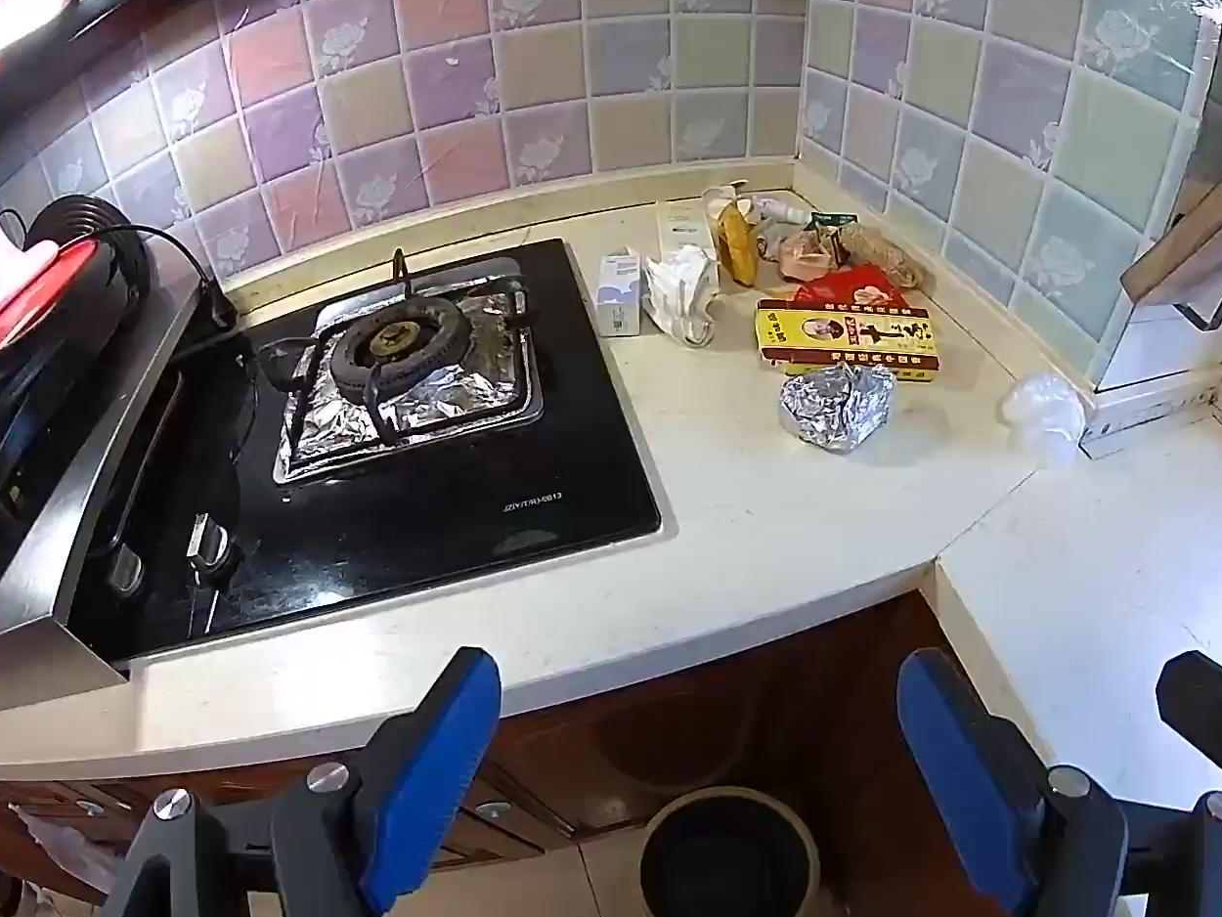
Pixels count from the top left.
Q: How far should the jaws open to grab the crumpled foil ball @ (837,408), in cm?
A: roughly 7.7cm
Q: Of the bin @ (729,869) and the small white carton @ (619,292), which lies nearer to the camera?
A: the small white carton
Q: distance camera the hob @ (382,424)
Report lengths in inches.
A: roughly 14.4in
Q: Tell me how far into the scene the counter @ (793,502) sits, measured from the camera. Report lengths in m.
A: roughly 0.377m
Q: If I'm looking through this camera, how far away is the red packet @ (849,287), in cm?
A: roughly 51.6cm
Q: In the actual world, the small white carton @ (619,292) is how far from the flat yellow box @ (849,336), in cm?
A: roughly 19.0cm
